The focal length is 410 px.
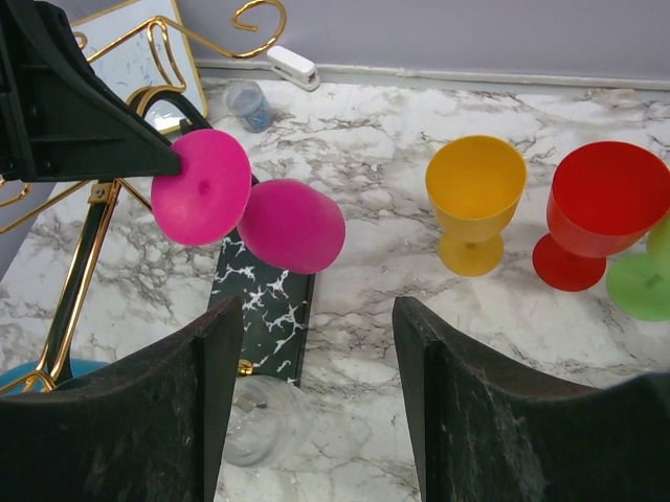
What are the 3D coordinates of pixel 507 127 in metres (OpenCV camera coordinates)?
(0.227, -0.168, 0.546)

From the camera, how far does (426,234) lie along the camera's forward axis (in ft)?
1.71

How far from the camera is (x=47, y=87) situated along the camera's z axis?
231mm

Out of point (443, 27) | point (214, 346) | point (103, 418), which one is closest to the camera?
point (103, 418)

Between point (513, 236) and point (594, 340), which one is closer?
point (594, 340)

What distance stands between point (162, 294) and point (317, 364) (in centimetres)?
26.2

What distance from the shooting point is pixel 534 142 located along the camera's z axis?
0.53 metres

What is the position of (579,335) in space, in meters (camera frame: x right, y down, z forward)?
(0.256, 0.087, 0.432)

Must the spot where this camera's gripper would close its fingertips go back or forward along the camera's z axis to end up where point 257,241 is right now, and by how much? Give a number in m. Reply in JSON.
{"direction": "forward", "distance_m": 0.179}

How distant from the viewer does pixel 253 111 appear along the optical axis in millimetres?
626

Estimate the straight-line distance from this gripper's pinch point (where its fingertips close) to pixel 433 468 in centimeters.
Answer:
6.9

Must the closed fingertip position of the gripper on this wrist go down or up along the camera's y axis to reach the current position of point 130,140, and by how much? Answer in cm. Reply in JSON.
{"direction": "up", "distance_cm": 8.7}

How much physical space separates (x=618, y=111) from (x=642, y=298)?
244 millimetres

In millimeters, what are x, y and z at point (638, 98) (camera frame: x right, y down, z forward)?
(379, -194, 513)

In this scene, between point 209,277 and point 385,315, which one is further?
point 209,277

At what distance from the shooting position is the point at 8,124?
0.22m

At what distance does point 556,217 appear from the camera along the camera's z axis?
335 millimetres

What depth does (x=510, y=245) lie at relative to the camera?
19.18 inches

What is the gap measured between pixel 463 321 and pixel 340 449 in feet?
0.65

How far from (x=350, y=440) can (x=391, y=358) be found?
0.333 ft

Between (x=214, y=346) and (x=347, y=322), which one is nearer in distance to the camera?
(x=214, y=346)

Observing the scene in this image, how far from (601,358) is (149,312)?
57.2 centimetres

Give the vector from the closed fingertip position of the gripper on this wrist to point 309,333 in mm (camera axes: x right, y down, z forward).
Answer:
(-28, 82, 366)

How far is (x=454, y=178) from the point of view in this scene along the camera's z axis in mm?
385

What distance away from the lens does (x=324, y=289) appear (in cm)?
53.2

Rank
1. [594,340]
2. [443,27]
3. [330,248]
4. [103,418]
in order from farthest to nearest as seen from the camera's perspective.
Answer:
[443,27]
[594,340]
[330,248]
[103,418]

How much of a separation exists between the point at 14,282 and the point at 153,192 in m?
0.61
